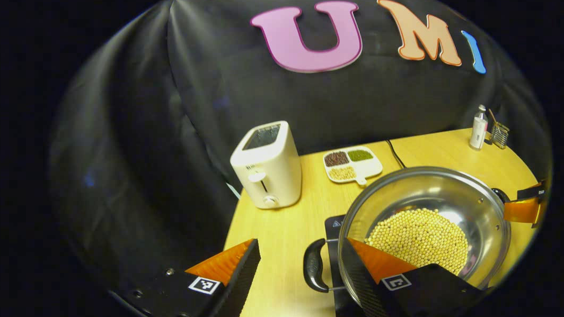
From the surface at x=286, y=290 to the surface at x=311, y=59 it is 61.4 cm.
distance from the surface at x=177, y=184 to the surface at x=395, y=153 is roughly 71.6 cm
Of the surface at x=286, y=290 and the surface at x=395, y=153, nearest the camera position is the surface at x=286, y=290.
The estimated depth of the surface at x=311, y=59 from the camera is 39.7 cm.
